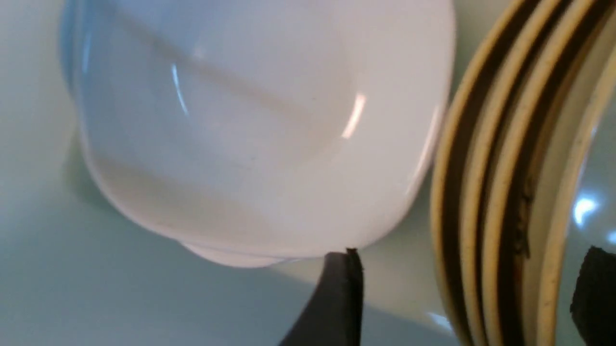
Question: What depth would a depth sensor at the camera report for the spot at <7, 118>? Give it in cm.
Answer: Roughly 19.2 cm.

Question: Less than 10 cm between the lens and the spot at <462, 25>? True or false?
Answer: False.

Question: In the actual world, the spot at <123, 296> is how far from the spot at <35, 278>? Give it in cm.
Answer: Roughly 4.1 cm.

